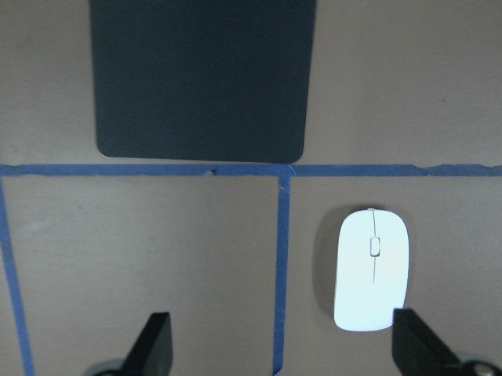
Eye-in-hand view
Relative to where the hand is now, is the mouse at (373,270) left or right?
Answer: right
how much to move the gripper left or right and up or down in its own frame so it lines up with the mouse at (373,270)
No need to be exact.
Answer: 86 millimetres to the right / 24 millimetres down
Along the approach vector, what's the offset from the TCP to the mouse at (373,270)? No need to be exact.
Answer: approximately 134 millimetres
